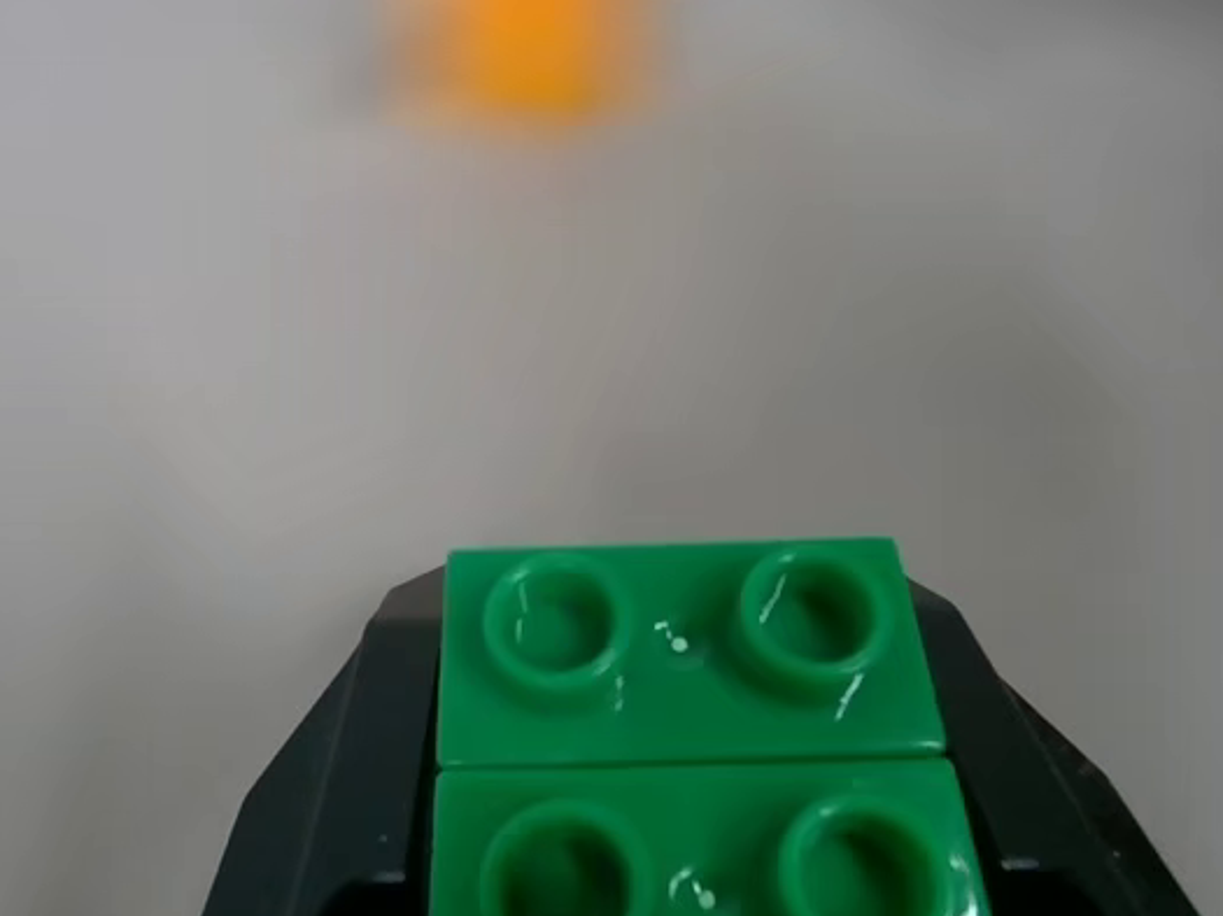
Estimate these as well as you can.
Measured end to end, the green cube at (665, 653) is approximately 1.4 in.
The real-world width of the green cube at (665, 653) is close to 0.7 in.
